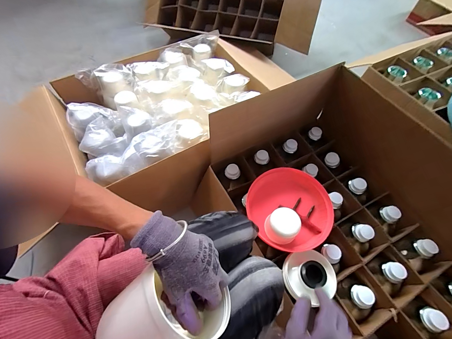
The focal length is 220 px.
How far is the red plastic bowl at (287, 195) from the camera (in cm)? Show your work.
Edge pixels: (245, 209), (333, 210)
True size ~ 24.4 cm
Apparent size = sqrt((333 - 245)**2 + (210 - 209)**2) = 88 px
Depth = focal length * true size / apparent size = 220 * 24.4 / 88 = 61.0 cm
